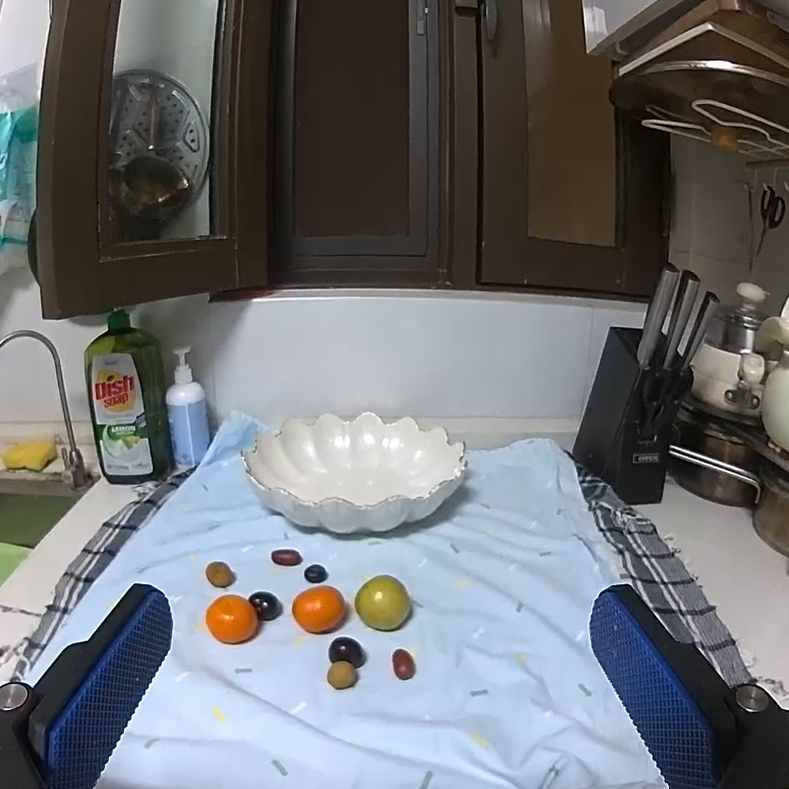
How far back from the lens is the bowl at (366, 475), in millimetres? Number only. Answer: 721
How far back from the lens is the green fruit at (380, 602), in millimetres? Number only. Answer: 423
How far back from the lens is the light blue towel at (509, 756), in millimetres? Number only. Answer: 292
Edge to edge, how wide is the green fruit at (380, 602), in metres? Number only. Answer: 0.049
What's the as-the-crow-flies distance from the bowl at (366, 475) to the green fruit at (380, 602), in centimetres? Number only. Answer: 31.1
